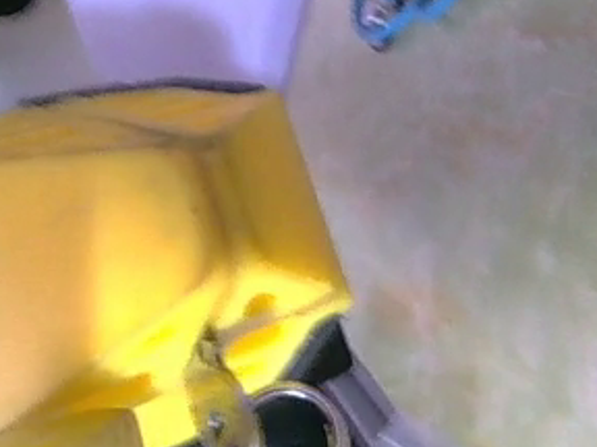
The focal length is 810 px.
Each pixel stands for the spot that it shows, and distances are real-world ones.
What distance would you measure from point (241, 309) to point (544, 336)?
236 mm

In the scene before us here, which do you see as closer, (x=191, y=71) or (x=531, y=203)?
(x=531, y=203)

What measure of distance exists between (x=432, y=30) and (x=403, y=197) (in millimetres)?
97

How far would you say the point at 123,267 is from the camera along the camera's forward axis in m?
0.086

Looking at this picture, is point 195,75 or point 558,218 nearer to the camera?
point 558,218

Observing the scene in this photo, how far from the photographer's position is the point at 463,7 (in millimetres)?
413

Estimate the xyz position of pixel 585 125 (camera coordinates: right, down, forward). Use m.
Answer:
(0.110, -0.037, 0.297)

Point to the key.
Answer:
(222,423)

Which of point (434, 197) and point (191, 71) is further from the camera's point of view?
point (191, 71)

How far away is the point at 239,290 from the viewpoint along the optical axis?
0.292 feet

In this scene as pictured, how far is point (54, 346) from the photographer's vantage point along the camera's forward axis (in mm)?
88

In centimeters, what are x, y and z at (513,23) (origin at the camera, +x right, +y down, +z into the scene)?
(10.0, -9.3, 36.2)

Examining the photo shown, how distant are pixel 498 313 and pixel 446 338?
0.044 meters

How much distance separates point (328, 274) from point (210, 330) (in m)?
0.017

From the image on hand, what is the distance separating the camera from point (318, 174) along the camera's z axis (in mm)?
601

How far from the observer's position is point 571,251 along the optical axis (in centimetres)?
29.6

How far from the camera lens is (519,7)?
14.08 inches

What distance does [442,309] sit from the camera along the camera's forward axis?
0.386 meters
